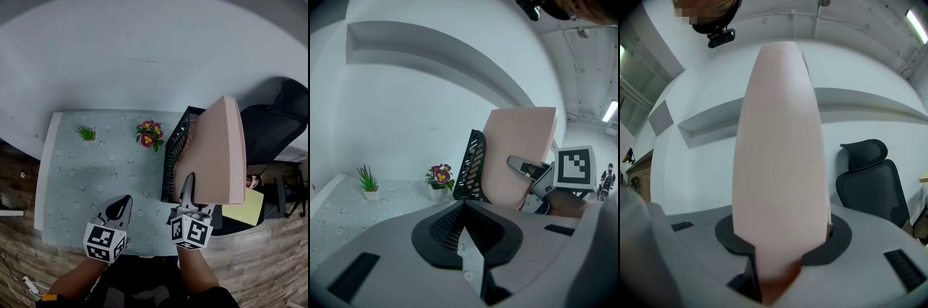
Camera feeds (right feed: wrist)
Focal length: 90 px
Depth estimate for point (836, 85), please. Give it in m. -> 0.41 m
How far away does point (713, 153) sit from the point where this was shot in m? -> 0.57 m
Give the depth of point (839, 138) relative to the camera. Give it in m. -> 0.49 m
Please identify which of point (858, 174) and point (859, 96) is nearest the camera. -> Point (858, 174)
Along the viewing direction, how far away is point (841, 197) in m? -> 0.30 m
